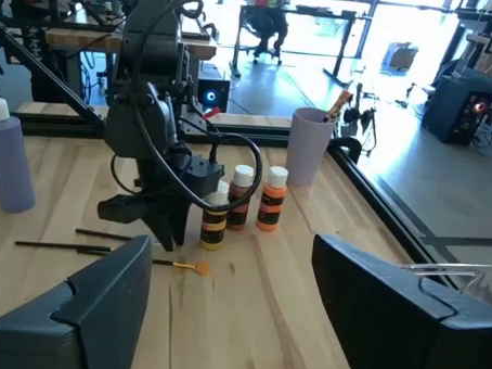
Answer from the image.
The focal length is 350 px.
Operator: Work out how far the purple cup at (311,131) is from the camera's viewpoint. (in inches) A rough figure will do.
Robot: 24 in
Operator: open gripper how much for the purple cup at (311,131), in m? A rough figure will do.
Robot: 0.06 m
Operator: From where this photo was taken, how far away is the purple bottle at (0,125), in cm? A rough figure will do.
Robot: 46 cm
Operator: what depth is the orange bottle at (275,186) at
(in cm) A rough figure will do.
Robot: 50 cm
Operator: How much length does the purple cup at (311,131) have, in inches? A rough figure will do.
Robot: 6 in
